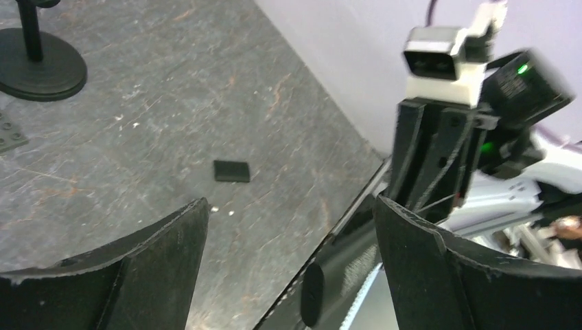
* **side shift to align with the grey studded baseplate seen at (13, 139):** 13.3 inches left
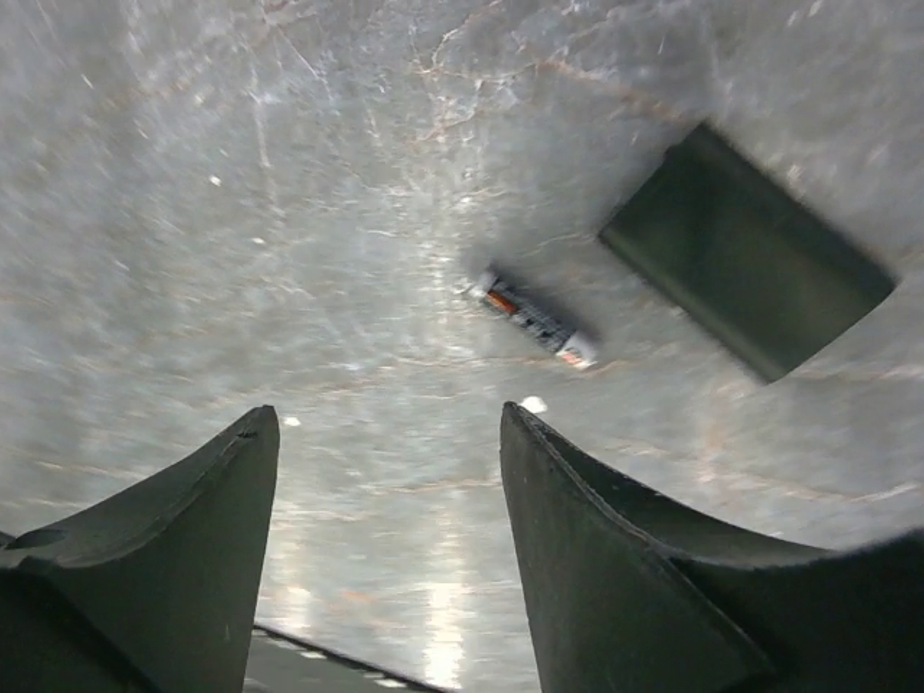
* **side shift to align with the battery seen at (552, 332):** 1.9 inches right
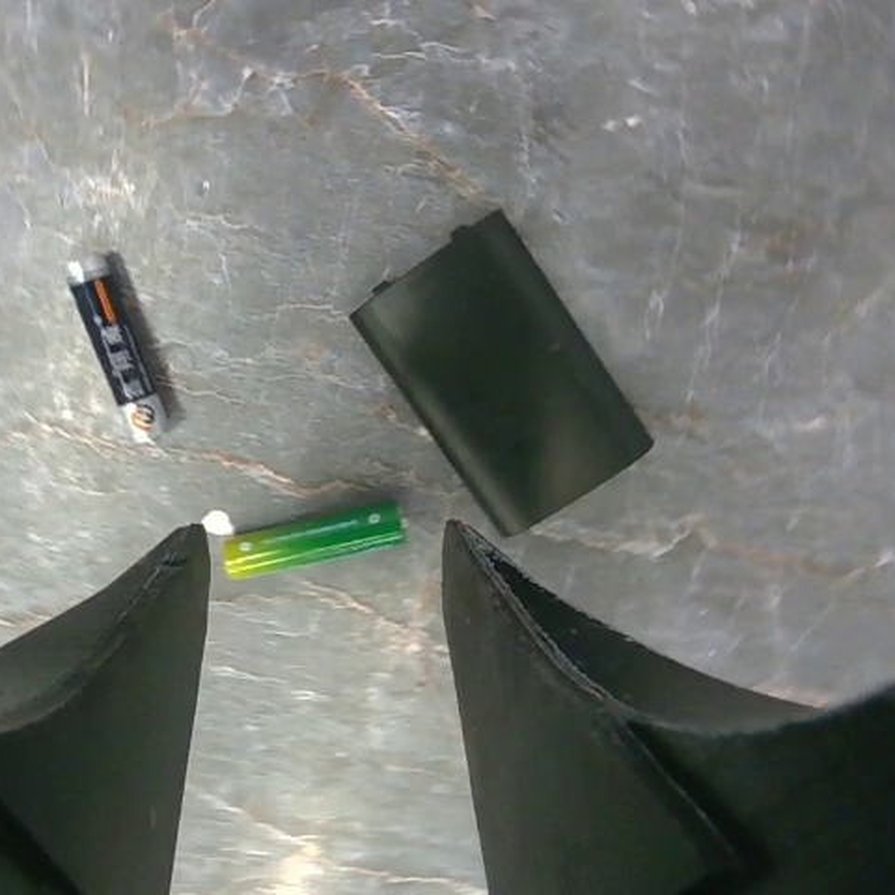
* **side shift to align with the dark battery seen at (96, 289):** 2.0 inches left
